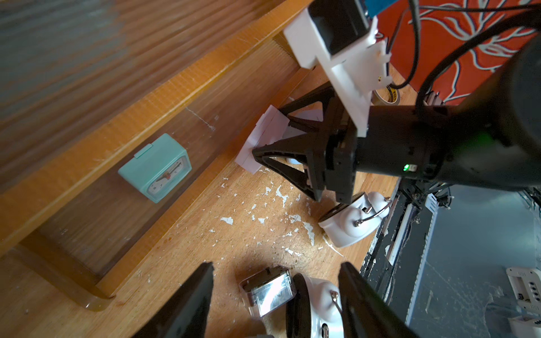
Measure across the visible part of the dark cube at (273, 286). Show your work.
Physical size ≈ 5.7 cm
Edges: (246, 301), (292, 277)
Size in pixels = √((292 - 246)² + (301 - 277)²) = 52 px
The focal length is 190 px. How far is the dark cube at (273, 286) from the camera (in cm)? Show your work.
Distance from the camera = focal length × physical size / size in pixels = 190 × 5.7 / 52 = 20.8 cm
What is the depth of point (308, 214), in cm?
32.6
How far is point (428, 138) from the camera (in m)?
0.148
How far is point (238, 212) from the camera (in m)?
0.287
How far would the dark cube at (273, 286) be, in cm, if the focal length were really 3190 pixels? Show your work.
Distance from the camera = focal length × physical size / size in pixels = 3190 × 5.7 / 52 = 349.7 cm
